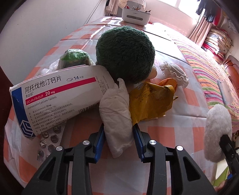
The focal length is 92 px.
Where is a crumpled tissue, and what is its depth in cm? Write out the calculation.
Location: (115, 113)
Endpoints: (101, 120), (130, 116)
Span in pixels = √((130 - 101)² + (120 - 116)²) = 29 px
True span ≈ 3.3 cm
Distance = focal length · true span / span in pixels = 92 · 3.3 / 29 = 10.5 cm
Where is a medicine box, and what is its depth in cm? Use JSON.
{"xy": [59, 98], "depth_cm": 9.2}
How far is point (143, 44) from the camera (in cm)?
10.1
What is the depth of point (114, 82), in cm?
13.4
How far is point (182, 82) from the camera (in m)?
0.159
